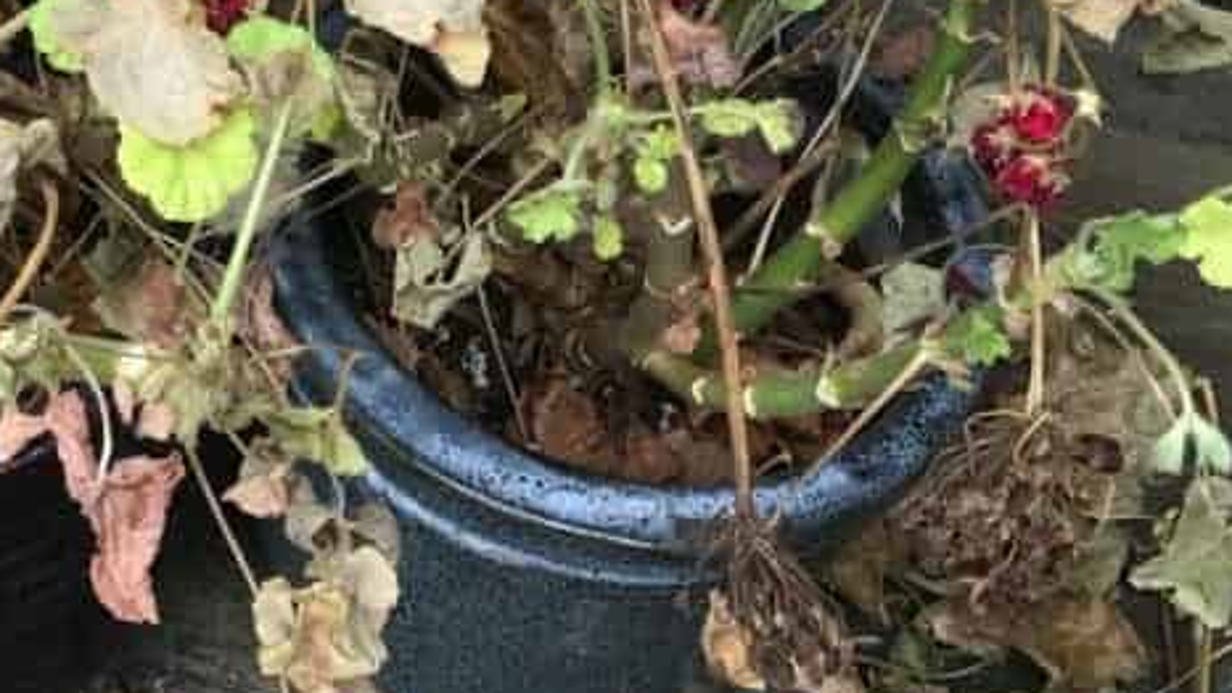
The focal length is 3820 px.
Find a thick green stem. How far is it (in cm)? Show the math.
Position in the image: (865, 175)
Opposite edges: (746, 334), (974, 9)
Apparent size = √((974 - 746)² + (334 - 9)²) = 397 px
True size ≈ 11.9 cm
Depth = focal length × true size / apparent size = 3820 × 11.9 / 397 = 114.5 cm
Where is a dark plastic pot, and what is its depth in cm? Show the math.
Position in the image: (567, 543)
Opposite edges: (405, 577), (968, 408)
Apparent size = √((968 - 405)² + (577 - 408)²) = 588 px
True size ≈ 17.8 cm
Depth = focal length × true size / apparent size = 3820 × 17.8 / 588 = 115.6 cm
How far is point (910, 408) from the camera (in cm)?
113.4
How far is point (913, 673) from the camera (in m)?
1.280
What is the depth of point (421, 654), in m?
1.202
